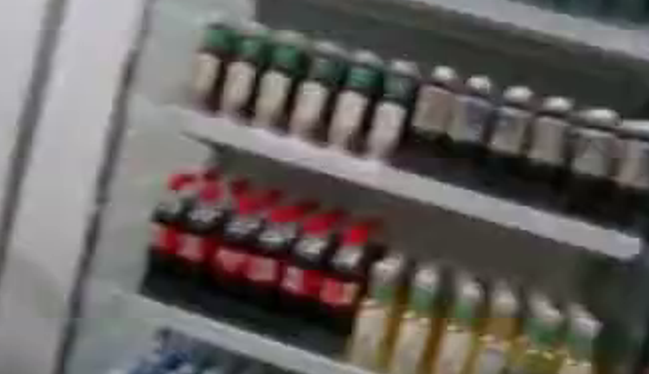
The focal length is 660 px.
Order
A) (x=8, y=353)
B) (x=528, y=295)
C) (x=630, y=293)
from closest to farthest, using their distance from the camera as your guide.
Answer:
(x=630, y=293), (x=528, y=295), (x=8, y=353)

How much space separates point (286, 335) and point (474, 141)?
0.488 m

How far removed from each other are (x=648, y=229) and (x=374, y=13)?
0.701 m

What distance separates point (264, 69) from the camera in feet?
4.143

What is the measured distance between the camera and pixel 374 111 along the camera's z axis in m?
1.219

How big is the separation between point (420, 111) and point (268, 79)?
0.283 m

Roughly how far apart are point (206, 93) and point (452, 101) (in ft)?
1.489

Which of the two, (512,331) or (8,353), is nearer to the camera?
(512,331)

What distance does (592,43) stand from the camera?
3.761 ft

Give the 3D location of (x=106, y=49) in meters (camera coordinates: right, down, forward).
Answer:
(-0.605, -0.379, 1.920)

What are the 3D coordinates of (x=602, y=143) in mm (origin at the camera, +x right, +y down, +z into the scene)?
(479, -75, 1126)

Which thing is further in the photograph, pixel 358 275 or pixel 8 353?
pixel 8 353

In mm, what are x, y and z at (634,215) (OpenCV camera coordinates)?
(544, 49, 1131)

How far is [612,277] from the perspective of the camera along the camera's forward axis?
1.192 m

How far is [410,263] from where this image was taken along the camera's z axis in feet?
4.119

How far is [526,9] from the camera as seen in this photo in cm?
116.2

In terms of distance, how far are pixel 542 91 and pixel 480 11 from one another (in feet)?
1.145

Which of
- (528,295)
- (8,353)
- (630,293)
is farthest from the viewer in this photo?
(8,353)

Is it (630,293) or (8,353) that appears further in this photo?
(8,353)

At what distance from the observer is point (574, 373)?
1102 mm

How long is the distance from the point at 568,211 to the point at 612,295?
0.577ft

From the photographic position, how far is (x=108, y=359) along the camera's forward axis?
51.07 inches

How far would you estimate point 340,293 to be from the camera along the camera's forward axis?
1.182 m
